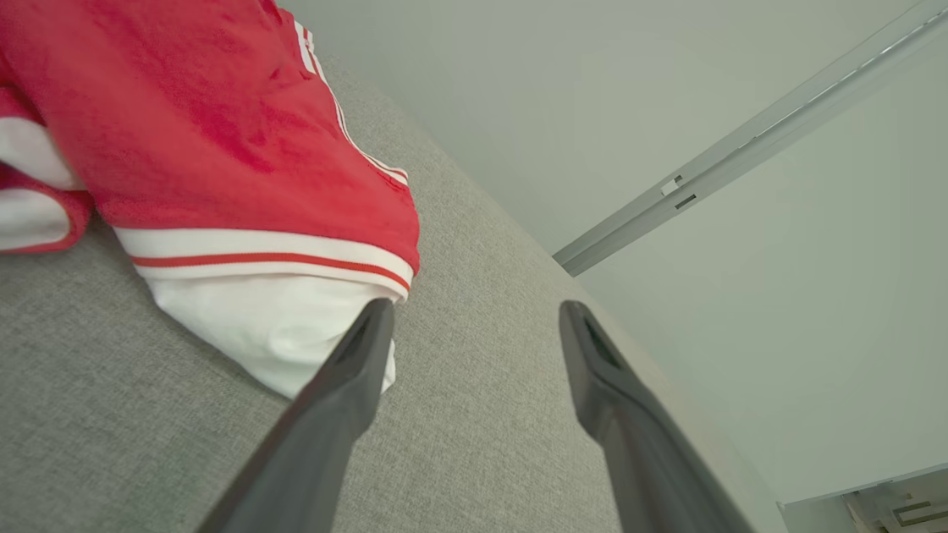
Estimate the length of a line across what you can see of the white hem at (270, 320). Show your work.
Physical size ≈ 4.3 cm
Edges: (268, 388), (272, 276)
Apparent size = sqrt((272 - 268)^2 + (388 - 276)^2) = 112 px
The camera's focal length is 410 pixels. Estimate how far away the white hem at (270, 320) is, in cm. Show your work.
Depth = focal length * physical size / apparent size = 410 * 4.3 / 112 = 15.7 cm
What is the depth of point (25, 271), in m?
0.129
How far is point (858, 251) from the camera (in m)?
0.683
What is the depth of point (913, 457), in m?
0.921
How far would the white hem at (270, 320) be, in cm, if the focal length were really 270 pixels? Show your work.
Depth = focal length * physical size / apparent size = 270 * 4.3 / 112 = 10.4 cm
